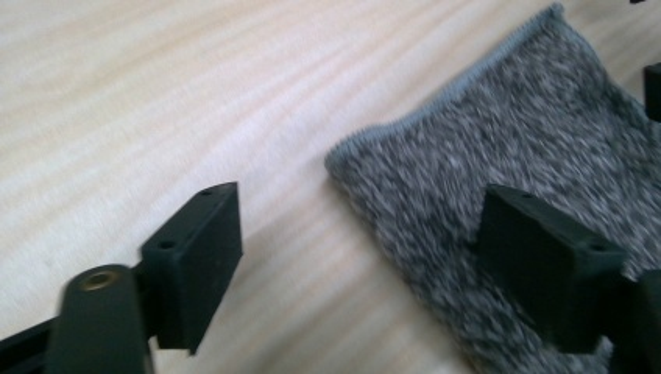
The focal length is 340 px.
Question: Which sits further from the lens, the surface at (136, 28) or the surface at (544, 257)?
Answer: The surface at (136, 28).

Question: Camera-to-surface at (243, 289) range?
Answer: 111 mm.

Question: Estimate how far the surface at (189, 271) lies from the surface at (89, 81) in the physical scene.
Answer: 110 mm.

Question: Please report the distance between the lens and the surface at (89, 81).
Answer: 131 mm.

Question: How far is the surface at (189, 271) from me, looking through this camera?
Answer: 66 mm.

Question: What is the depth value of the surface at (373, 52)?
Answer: 152 mm.

